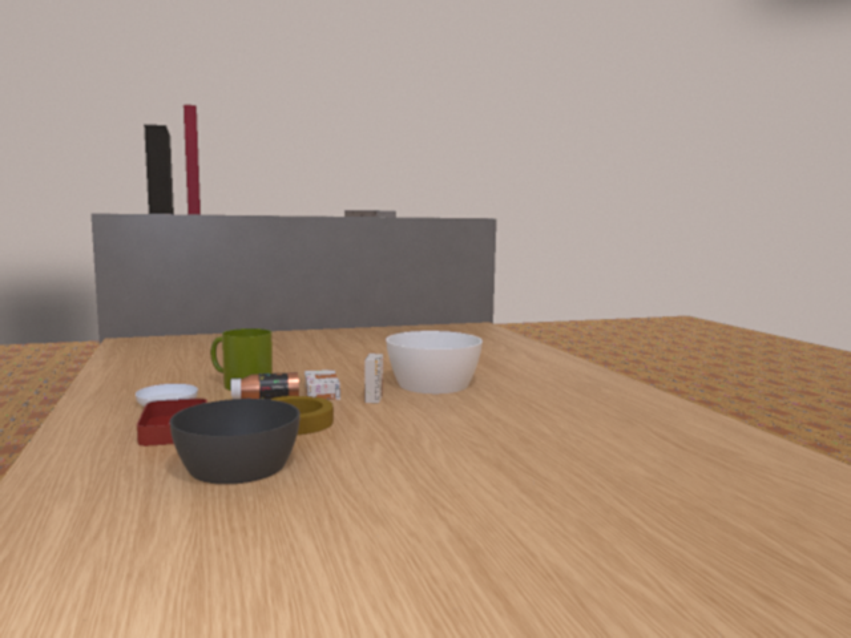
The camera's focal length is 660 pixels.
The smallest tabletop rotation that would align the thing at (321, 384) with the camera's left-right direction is 77 deg.
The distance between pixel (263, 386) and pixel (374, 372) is 166 millimeters.
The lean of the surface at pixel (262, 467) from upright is 23 deg.
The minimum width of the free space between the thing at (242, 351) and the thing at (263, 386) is 38 millimeters.
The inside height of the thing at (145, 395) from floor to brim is 14 millimeters.
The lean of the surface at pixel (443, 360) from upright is 11 deg.
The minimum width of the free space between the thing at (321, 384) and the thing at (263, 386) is 14 millimeters.
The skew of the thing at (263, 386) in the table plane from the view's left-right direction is 15 deg.
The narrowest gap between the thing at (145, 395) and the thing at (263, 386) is 50 millimeters.
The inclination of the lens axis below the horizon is 9 deg.
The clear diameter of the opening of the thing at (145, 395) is 85 millimeters.
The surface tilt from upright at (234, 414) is 10 deg.
